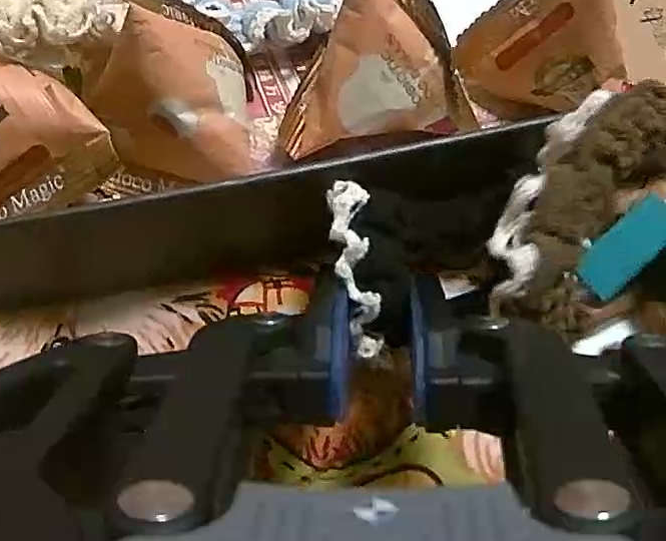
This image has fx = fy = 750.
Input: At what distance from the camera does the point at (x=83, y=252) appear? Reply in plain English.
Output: About 168 millimetres from the camera.
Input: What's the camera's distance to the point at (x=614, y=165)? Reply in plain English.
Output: The camera is 158 millimetres from the point at (x=614, y=165).
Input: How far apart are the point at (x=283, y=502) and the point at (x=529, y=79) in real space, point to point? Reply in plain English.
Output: Approximately 164 millimetres.
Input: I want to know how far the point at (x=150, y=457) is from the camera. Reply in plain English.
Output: Somewhere near 73 millimetres.
